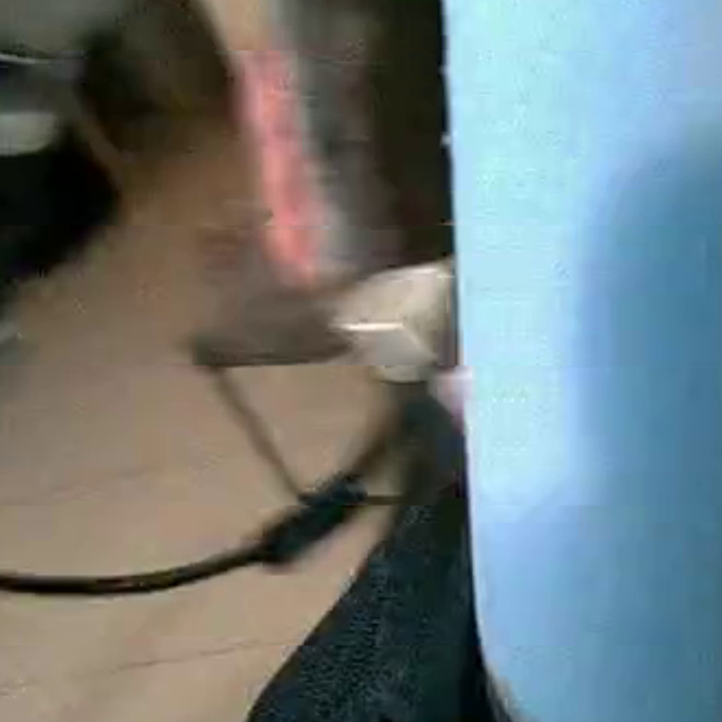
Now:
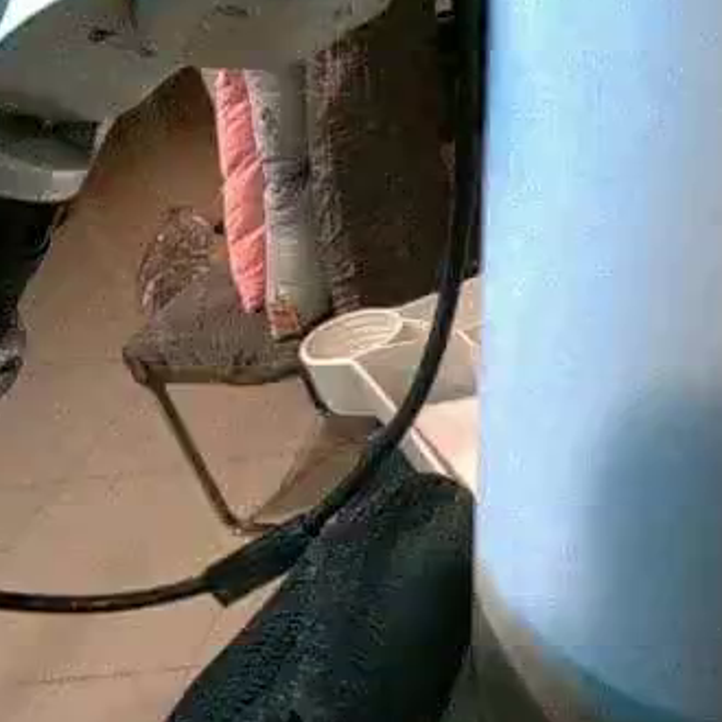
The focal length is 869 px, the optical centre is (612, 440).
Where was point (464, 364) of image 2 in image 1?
hidden
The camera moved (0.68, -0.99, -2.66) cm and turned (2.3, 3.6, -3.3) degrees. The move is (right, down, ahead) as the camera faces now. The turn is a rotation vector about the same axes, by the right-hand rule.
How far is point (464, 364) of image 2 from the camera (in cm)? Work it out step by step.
Same point in image 1: hidden, so can't triangulate
Depth by eye ≈ 43.0 cm
